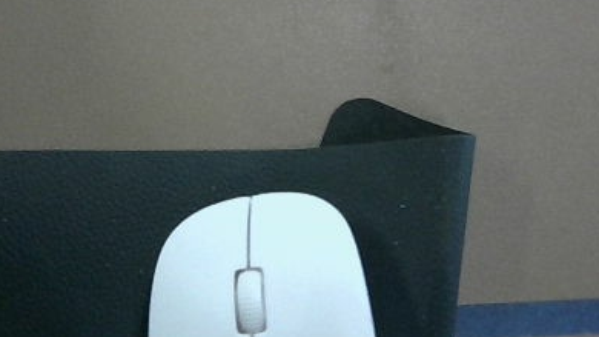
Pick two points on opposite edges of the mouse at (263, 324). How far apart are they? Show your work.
Actual size ≈ 5.5 cm
Edges: (149, 324), (373, 324)
Apparent size = 373 - 149 = 224 px
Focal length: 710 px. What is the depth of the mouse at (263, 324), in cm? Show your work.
Depth = focal length · actual size / apparent size = 710 · 5.5 / 224 = 17.4 cm
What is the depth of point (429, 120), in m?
0.212
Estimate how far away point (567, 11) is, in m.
0.222
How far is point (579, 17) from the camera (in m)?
0.222
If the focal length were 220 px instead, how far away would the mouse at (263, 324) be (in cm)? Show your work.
Depth = focal length · actual size / apparent size = 220 · 5.5 / 224 = 5.4 cm
